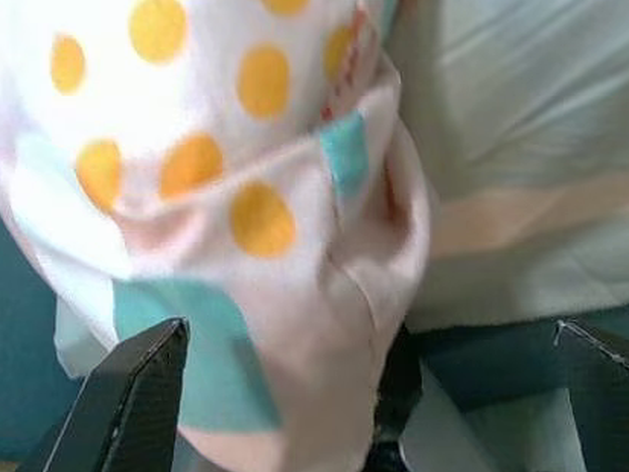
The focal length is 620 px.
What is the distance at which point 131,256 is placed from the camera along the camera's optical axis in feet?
0.451

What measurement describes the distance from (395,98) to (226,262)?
0.064 m

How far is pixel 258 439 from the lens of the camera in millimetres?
152

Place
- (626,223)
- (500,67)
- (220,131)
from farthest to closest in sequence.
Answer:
(626,223)
(500,67)
(220,131)

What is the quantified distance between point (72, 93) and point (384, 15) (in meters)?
0.083

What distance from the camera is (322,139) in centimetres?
13.5

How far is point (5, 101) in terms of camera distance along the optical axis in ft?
0.543

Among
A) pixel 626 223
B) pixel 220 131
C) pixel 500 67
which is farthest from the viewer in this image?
pixel 626 223

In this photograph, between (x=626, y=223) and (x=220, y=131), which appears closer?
(x=220, y=131)

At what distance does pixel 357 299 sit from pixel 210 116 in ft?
0.173

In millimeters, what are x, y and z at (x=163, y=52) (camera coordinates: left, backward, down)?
(32, -132, -39)

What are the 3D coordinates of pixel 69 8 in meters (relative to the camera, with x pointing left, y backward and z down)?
(0.058, -0.146, -0.054)

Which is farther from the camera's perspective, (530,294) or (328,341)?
(530,294)

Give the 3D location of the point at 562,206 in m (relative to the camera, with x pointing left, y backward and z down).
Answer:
(-0.108, -0.266, -0.013)

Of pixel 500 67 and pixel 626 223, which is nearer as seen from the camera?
pixel 500 67

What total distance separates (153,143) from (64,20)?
42 millimetres

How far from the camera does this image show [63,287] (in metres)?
0.162

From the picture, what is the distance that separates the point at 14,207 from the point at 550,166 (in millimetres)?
191

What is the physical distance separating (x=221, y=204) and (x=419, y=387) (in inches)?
11.24

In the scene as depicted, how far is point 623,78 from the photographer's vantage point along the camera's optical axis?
0.665 feet

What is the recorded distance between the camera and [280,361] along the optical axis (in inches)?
5.59

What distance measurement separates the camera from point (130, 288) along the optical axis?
0.142m

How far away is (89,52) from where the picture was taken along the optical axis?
14.3 centimetres
